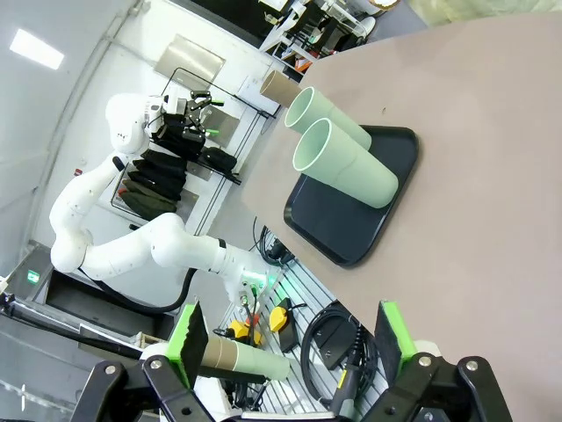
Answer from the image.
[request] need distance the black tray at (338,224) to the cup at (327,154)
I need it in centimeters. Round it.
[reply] 21 cm.
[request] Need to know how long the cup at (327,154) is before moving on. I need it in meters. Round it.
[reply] 0.17 m.
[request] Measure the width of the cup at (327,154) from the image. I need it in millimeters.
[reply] 71 mm.
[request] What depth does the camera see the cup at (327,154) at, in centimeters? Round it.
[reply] 42 cm.
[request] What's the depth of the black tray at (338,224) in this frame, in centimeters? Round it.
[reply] 59 cm.
